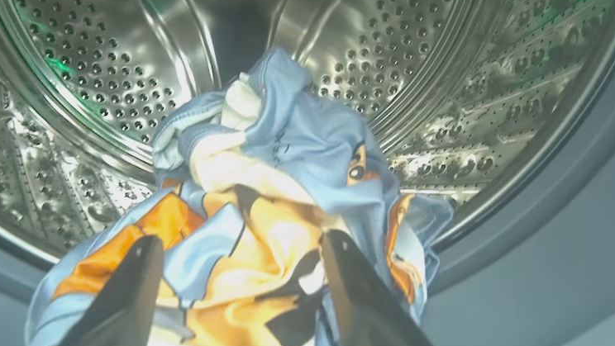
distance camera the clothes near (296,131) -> about 0.196 m
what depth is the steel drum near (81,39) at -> about 0.400 m
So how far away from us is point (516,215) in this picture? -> about 0.190 m
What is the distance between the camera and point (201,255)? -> about 0.149 m
